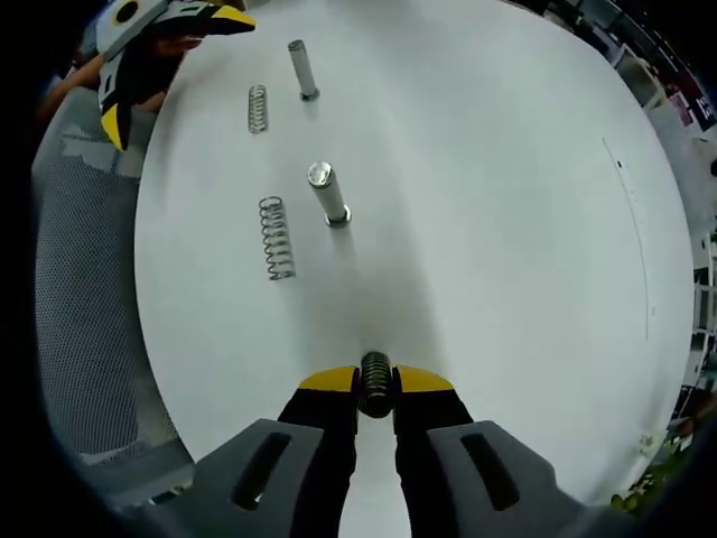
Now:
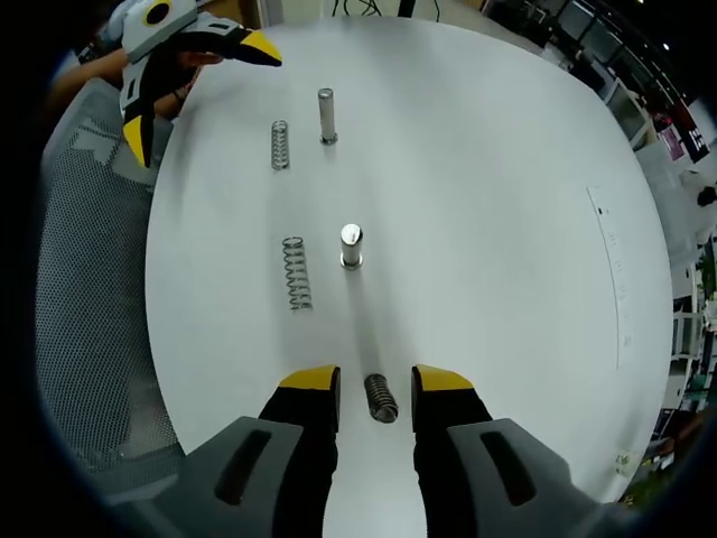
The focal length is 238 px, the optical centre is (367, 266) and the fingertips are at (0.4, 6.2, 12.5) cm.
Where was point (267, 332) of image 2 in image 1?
[249, 309]
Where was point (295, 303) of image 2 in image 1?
[273, 271]
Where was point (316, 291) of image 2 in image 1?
[299, 257]
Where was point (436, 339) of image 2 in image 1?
[444, 305]
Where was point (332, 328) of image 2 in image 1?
[320, 299]
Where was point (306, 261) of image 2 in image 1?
[287, 223]
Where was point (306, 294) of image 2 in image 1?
[287, 260]
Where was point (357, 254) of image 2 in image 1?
[342, 208]
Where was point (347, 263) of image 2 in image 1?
[333, 221]
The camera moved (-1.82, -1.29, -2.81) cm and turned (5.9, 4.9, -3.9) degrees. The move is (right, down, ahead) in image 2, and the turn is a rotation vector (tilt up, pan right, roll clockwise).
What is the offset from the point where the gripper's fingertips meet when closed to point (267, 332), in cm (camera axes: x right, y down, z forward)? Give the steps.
Match in image 1: (249, 309)
Lens distortion: small
Without the rotation = (249, 309) rotated by (-5.9, -4.9, 3.9) degrees = (215, 328)
Shift in x = 215 − 267 = -52 px
Pixels from centre = 215 − 367 = -152 px
Depth = (focal length × move right − pixels from centre × move ahead) ÷ shift = (238 × (-1.82) − (-152) × (-2.81)) ÷ (-52) = (-433.16 − 427.12) ÷ (-52) = -860.28 ÷ (-52) = 16.5 cm
Right of the camera ≈ -7.6 cm
Down from the camera ≈ 5.0 cm
Offset = (right, down, depth) − fingertips = (-7.6, 5.0, 16.5) − (0.4, 6.2, 12.5) = (-8.0, -1.2, 4.0) cm
If I closed now, would that point be between the fingertips? no
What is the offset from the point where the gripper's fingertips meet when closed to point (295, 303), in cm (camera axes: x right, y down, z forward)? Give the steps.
Match in image 1: (273, 271)
Lens distortion: small
Without the rotation = (273, 271) rotated by (-5.9, -4.9, 3.9) degrees = (247, 289)
Shift in x = 247 − 295 = -48 px
Pixels from centre = 247 − 367 = -120 px
Depth = (focal length × move right − pixels from centre × move ahead) ÷ shift = (238 × (-1.82) − (-120) × (-2.81)) ÷ (-48) = (-433.16 − 337.2) ÷ (-48) = -770.36 ÷ (-48) = 16.0 cm
Right of the camera ≈ -5.0 cm
Down from the camera ≈ 2.5 cm
Offset = (right, down, depth) − fingertips = (-5.0, 2.5, 16.0) − (0.4, 6.2, 12.5) = (-5.4, -3.7, 3.5) cm
If I closed now, would that point be between the fingertips? no
